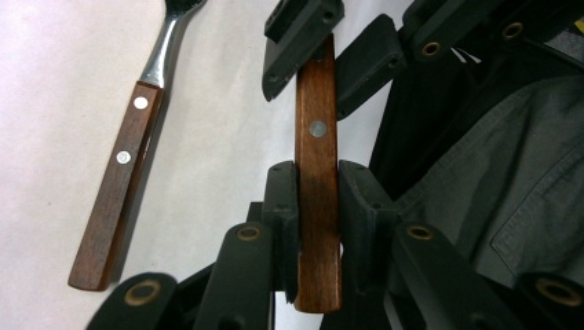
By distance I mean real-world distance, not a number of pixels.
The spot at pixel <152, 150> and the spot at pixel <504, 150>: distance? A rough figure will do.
240 millimeters
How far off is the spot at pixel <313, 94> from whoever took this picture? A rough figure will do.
90 millimeters
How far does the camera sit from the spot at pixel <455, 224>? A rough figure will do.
220 millimeters
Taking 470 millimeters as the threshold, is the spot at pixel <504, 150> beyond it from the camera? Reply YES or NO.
NO
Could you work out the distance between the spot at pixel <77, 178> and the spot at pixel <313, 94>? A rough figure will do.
125 millimeters
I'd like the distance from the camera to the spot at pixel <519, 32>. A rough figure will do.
91 millimeters
